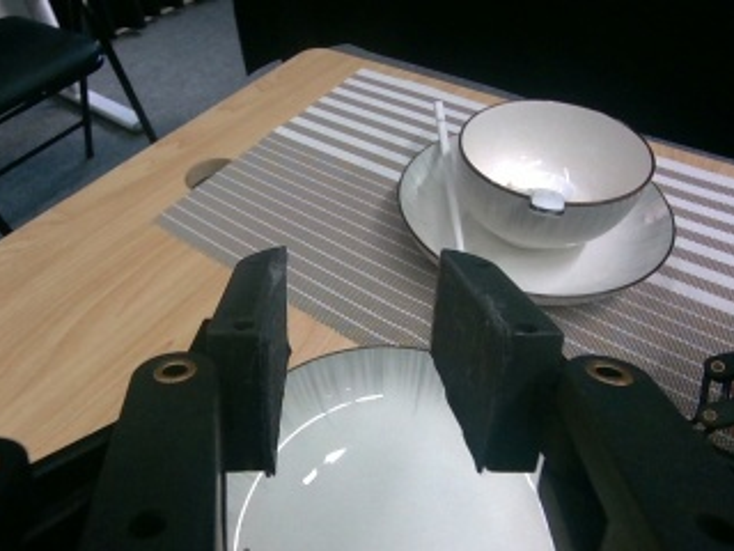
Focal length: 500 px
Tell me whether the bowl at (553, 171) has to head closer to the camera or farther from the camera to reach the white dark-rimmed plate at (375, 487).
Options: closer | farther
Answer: closer
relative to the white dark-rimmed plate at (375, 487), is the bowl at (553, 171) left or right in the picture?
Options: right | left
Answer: right
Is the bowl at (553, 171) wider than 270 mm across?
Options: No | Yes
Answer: No
